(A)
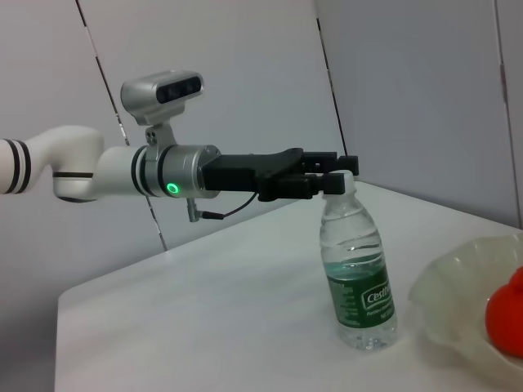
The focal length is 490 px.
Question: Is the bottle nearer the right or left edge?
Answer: right

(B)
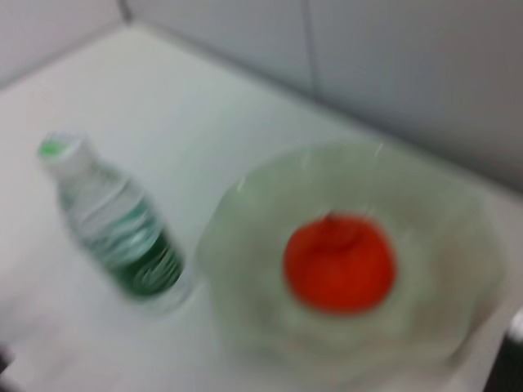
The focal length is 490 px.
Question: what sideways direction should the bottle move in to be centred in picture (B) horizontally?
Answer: right

